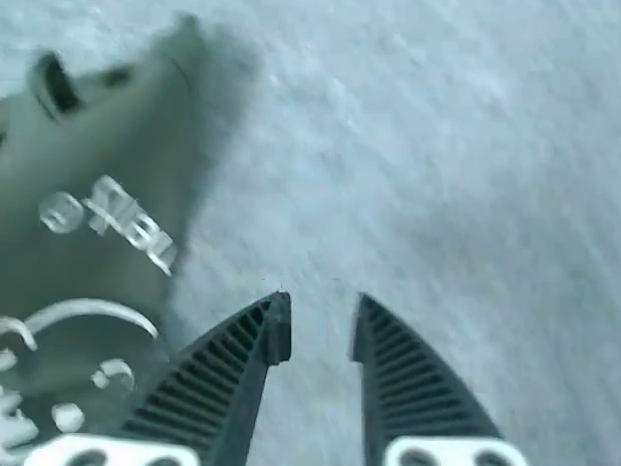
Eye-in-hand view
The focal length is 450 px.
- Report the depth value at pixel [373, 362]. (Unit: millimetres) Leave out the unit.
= 101
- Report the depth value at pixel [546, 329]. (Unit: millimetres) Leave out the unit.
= 221
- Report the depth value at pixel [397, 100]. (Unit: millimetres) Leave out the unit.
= 213
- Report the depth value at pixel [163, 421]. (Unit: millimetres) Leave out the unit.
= 84
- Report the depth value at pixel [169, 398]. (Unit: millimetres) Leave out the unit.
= 89
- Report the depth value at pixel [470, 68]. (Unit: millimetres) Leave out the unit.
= 213
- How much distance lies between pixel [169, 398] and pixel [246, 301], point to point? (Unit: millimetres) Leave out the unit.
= 130
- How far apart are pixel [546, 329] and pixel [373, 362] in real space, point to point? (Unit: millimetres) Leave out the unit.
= 159
